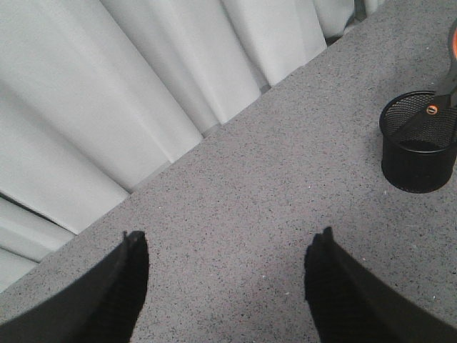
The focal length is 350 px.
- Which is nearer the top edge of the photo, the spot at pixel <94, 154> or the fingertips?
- the spot at pixel <94, 154>
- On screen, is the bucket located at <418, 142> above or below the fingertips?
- above
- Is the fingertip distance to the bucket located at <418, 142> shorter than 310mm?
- no
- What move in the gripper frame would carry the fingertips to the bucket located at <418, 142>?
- 249mm to the right; 71mm down; 336mm forward
